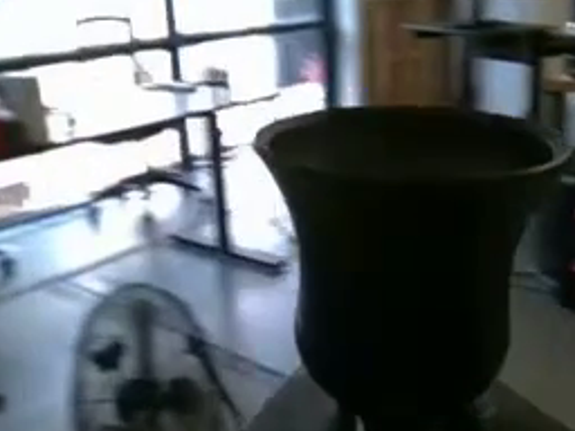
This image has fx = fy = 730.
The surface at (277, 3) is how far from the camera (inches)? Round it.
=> 206
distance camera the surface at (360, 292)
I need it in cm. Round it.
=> 8
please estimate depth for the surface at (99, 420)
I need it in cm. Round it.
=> 163
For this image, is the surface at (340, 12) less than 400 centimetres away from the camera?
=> no
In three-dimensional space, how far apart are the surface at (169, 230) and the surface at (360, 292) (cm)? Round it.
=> 381
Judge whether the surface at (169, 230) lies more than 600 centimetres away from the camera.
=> no
